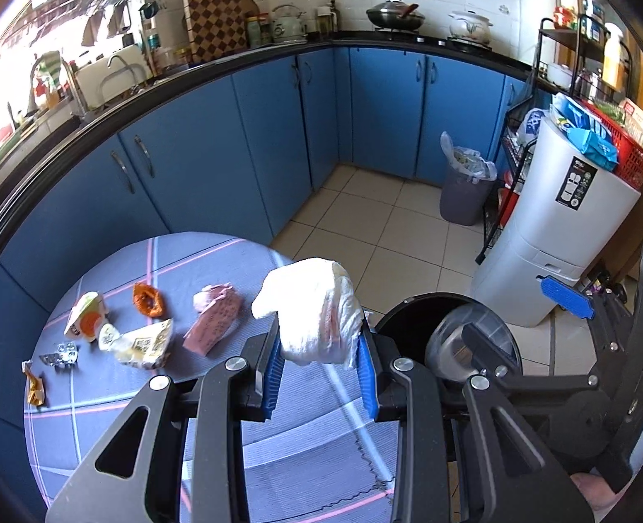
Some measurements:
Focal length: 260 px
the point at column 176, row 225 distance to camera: 0.59 metres
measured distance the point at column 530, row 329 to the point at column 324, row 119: 1.31 metres
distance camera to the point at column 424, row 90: 0.91 metres
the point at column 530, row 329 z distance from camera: 0.74 metres
